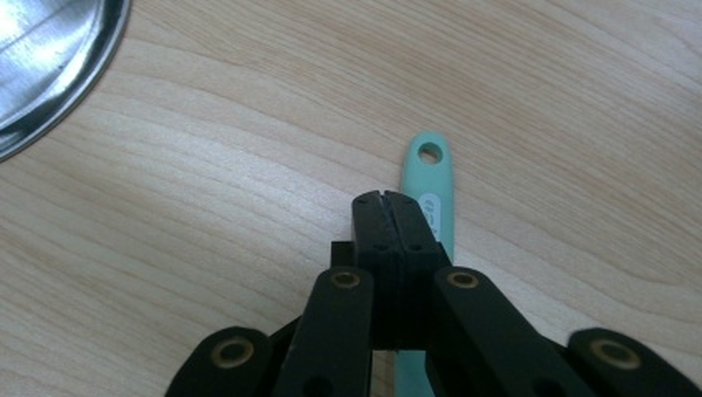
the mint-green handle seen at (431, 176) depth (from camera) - 12cm
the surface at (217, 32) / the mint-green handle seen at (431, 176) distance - 10cm
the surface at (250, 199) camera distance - 12cm
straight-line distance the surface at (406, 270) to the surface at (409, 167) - 5cm
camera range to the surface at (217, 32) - 13cm
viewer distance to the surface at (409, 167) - 12cm
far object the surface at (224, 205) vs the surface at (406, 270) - The surface at (224, 205)
